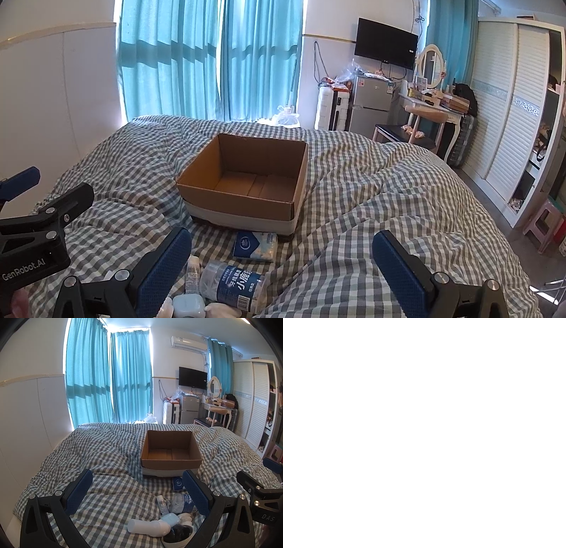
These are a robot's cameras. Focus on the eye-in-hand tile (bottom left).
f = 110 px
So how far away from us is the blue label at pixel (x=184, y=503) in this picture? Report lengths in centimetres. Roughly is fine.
Close to 24 cm.
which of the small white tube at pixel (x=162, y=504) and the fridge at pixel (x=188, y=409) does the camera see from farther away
Looks like the fridge.
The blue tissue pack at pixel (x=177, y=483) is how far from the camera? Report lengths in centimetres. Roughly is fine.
Maybe 35 cm.
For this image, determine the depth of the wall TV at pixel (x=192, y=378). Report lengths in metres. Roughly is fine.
Roughly 1.91 m from the viewpoint.
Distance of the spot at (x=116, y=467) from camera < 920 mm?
Yes.
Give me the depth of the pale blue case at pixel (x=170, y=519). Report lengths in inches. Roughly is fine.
Estimated at 9 in.
